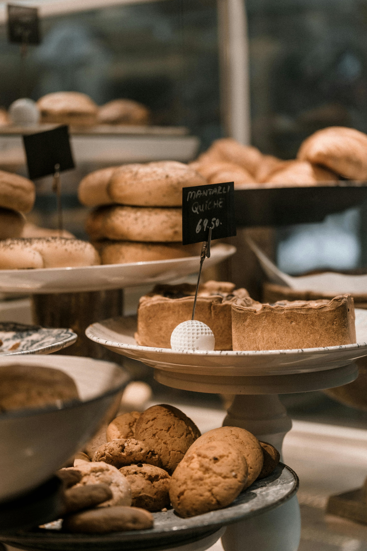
**Question:** I'm trying to tell which is farther from the camera, the oat cookie near (108, 520) or the dimpled white ball near (192, 336).
**Answer:** the dimpled white ball

**Question:** Measure longest side of the oat cookie near (108, 520). (Unit: centimeters)
**Answer:** around 7.2 cm

**Question:** Looking at this picture, how long is the dimpled white ball near (192, 336)? (Unit: centimeters)
**Answer:** around 4.4 cm

